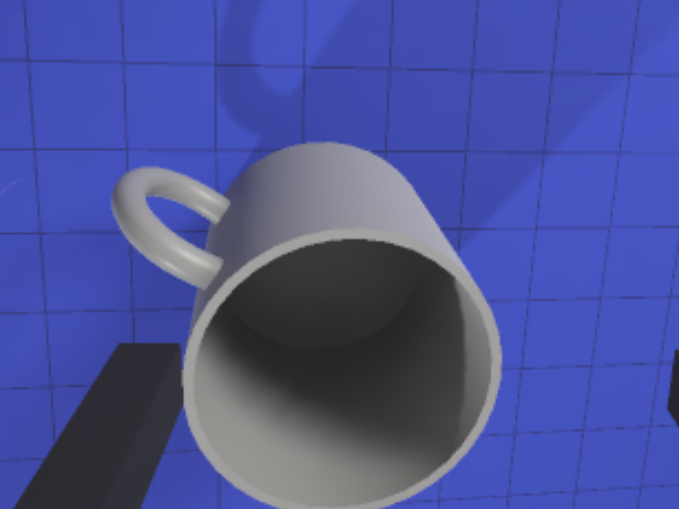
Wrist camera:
| the mug lateral side relative to the gripper | left |
| TCP to the mug along tool axis | 17 cm |
| end effector approach offset of point (x=425, y=138) | 18 cm |
